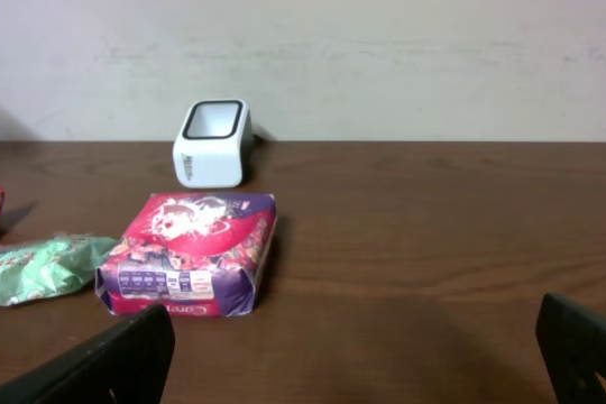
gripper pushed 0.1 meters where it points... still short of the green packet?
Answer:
Yes
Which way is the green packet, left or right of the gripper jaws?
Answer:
Left
